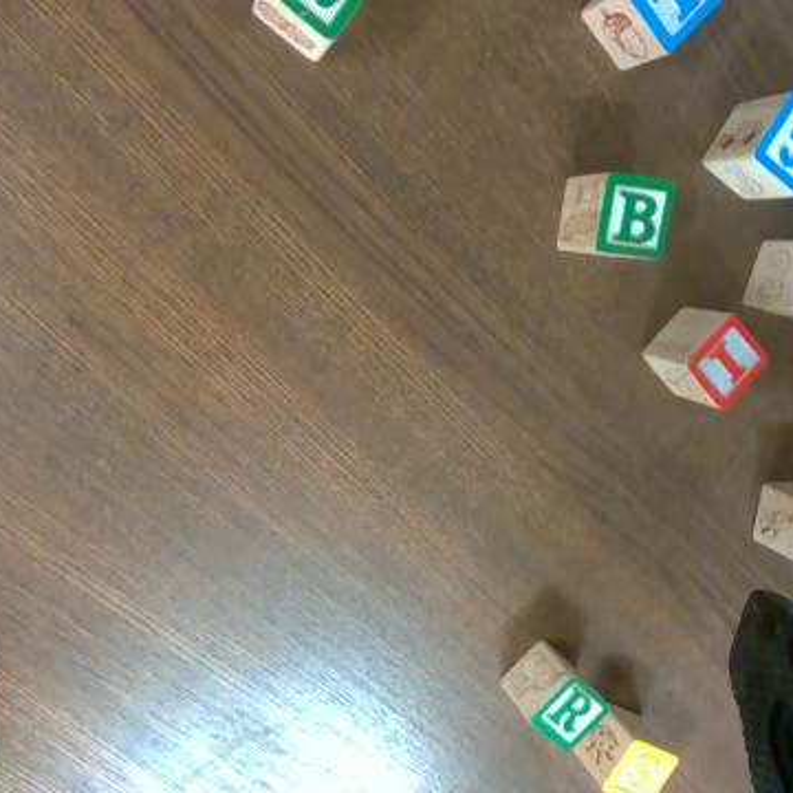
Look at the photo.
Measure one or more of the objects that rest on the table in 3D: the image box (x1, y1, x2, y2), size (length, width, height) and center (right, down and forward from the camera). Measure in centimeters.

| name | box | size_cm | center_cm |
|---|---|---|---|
| wooden letter block | [557, 174, 676, 260] | [3.3, 3.0, 3.1] | [8.7, -7.2, 29.8] |
| wooden letter block | [643, 308, 769, 410] | [3.4, 3.3, 3.1] | [13.2, -1.7, 32.4] |
| wooden letter block | [500, 643, 610, 753] | [3.3, 3.1, 3.0] | [7.3, 14.0, 34.2] |

